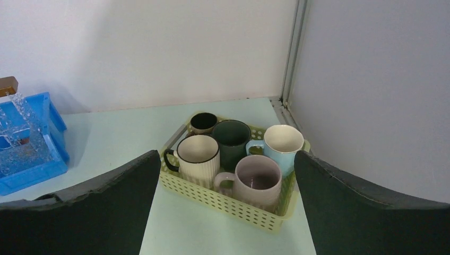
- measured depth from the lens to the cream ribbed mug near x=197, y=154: 52.3 centimeters
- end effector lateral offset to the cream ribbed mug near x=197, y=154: left by 6.6 centimeters
